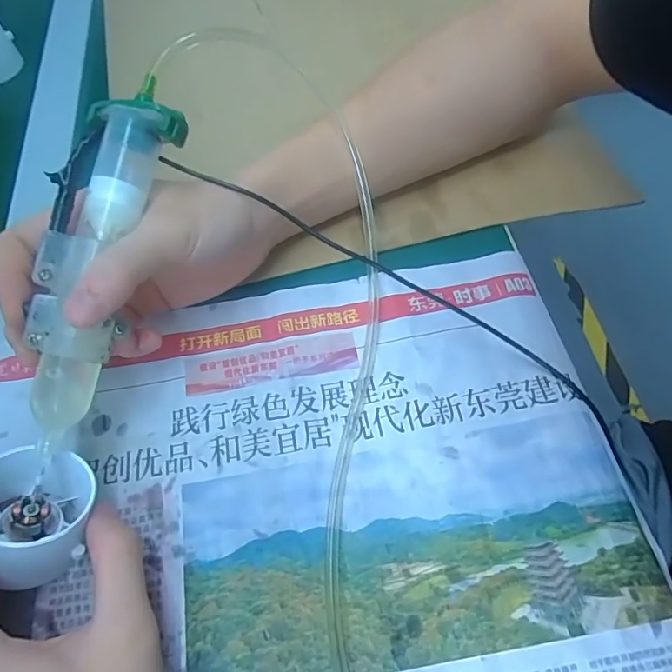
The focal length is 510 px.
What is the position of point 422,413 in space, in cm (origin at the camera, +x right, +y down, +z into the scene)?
(4.6, 4.1, 27.3)

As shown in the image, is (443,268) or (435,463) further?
(443,268)

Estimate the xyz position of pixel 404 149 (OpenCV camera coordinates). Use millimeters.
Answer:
(42, -115, 310)

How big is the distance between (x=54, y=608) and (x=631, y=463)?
0.369m

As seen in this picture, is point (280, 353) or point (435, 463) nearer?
point (435, 463)

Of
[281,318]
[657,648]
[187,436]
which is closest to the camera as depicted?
[657,648]

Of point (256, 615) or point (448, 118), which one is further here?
point (448, 118)

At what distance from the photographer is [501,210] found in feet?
1.111

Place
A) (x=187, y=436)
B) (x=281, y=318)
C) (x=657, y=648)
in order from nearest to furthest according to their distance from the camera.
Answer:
1. (x=657, y=648)
2. (x=187, y=436)
3. (x=281, y=318)

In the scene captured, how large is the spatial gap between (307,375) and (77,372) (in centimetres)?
11.7

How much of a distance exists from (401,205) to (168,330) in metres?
0.174

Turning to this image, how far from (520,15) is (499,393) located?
236 millimetres

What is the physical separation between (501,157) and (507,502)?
23.9 cm

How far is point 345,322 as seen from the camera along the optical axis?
302 mm

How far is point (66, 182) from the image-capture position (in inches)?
8.90

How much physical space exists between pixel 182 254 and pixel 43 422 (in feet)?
0.319

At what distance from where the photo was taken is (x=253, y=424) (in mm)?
273

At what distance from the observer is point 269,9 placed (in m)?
0.700

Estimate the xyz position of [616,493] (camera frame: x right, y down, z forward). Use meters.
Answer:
(0.135, 0.075, 0.251)

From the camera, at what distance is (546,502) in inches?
9.80

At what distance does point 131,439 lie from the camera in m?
0.272

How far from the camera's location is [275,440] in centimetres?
26.9

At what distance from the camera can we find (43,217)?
24.0 cm
